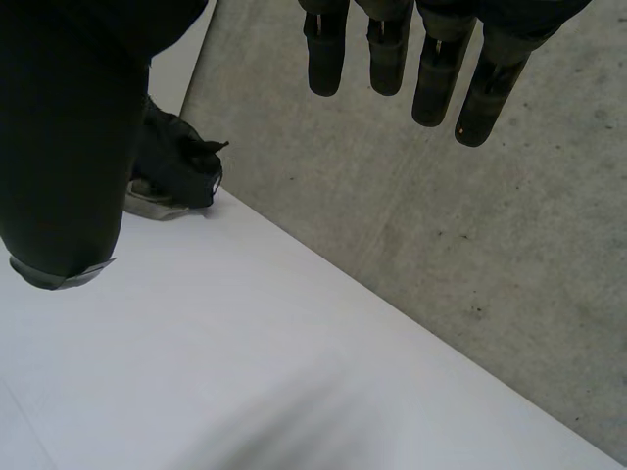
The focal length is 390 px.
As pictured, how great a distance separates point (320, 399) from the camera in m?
0.376

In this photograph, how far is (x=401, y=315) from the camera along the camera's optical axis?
2.169 feet

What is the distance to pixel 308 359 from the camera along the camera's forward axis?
1.396 feet

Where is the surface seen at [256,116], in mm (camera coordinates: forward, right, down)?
(827, -115, -248)

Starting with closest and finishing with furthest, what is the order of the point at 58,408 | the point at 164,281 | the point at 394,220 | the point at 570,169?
the point at 58,408 → the point at 164,281 → the point at 570,169 → the point at 394,220

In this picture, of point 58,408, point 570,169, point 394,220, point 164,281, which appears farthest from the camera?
point 394,220

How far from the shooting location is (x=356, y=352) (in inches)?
19.09

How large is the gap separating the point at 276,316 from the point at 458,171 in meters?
0.373

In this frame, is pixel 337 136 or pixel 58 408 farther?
pixel 337 136

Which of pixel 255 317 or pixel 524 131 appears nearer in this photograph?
pixel 255 317

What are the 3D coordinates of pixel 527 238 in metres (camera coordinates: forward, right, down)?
(0.573, 0.325, 0.010)

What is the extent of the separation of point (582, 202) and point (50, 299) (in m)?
0.651

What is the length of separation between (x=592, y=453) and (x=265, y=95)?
2.661 feet

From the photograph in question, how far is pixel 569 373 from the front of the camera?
0.552m

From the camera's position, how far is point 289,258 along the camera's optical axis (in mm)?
678

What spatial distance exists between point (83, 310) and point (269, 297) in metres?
0.226

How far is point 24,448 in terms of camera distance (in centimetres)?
22.6

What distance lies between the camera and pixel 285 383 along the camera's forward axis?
1.229 feet

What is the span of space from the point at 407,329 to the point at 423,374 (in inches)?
4.61

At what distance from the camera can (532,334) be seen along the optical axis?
57.5 cm

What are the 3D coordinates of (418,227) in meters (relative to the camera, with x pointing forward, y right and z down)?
(0.657, 0.185, -0.007)

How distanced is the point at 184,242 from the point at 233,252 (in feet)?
0.255

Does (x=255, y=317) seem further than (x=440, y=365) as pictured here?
No
